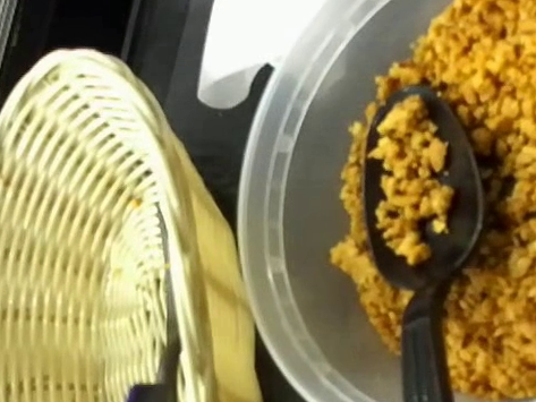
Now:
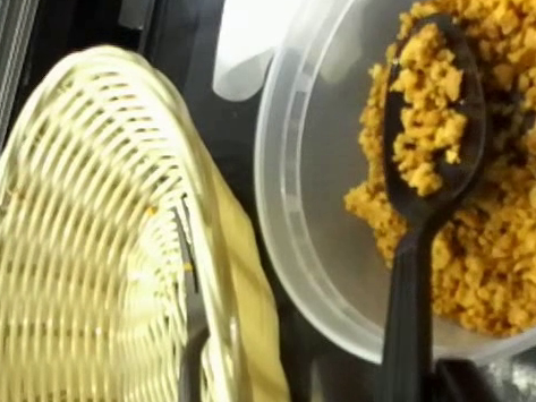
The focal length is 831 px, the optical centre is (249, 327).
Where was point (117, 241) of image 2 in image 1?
[101, 229]
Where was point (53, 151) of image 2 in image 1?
[39, 139]
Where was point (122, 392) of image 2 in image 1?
[104, 377]
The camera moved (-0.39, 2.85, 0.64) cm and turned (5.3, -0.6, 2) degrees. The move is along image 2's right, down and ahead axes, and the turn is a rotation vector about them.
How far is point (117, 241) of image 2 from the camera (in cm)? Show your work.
Same point in image 1: (101, 229)
Lens distortion: small
Corrected for the turn = (101, 229) rotated by (-5.3, 0.6, -2) degrees = (109, 311)
Parallax in y = 311 - 241 = 70 px
Pixels from centre = 311 - 327 = -16 px
Depth = (focal length * move down - pixels from centre * move ahead) / parallax = (831 * 2.85 - (-16) * 0.64) / 70 = (2368.35 - (-10.24)) / 70 = 2378.59 / 70 = 34.0 cm
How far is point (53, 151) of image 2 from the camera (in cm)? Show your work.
Same point in image 1: (39, 139)
Lens distortion: small
Corrected for the turn = (39, 139) rotated by (-5.3, 0.6, -2) degrees = (47, 226)
Parallax in y = 226 - 151 = 75 px
Pixels from centre = 226 - 327 = -101 px
Depth = (focal length * move down - pixels from centre * move ahead) / parallax = (831 * 2.85 - (-101) * 0.64) / 75 = (2368.35 - (-64.64)) / 75 = 2432.99 / 75 = 32.4 cm
